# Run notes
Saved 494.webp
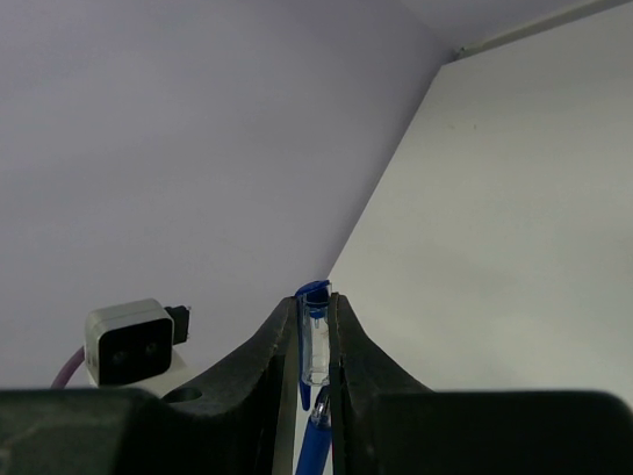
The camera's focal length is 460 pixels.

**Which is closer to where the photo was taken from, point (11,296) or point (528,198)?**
Point (528,198).

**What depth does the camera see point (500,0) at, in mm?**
About 621 mm.

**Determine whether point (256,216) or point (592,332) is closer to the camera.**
Point (592,332).

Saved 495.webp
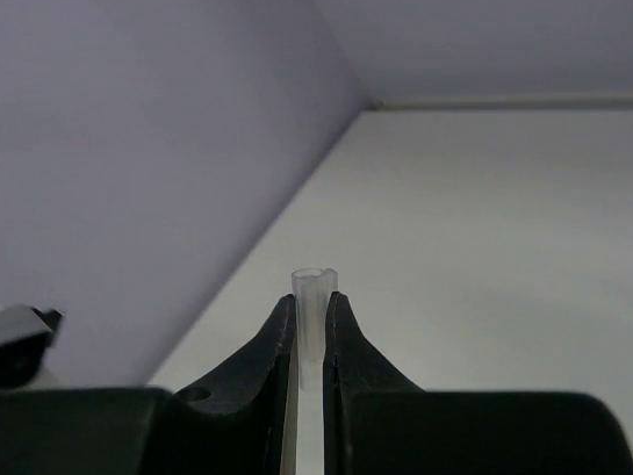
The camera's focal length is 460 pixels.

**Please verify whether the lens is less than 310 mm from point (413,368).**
No.

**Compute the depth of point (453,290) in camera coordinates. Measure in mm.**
About 487 mm.

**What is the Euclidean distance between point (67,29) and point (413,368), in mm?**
About 568 mm.

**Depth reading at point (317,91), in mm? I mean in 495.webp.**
About 815 mm.

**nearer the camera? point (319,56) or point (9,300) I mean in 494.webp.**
Point (9,300).

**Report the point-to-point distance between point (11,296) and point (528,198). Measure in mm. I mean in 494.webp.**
About 655 mm.

